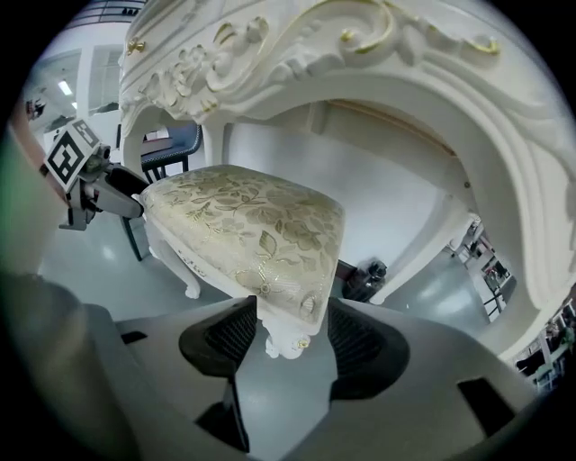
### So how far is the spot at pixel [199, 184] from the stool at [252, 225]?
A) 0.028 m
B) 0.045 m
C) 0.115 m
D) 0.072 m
C)

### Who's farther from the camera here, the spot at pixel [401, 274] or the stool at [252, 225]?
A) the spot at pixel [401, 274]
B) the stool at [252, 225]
A)

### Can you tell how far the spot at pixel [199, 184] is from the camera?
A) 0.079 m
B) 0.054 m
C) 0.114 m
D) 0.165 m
D)

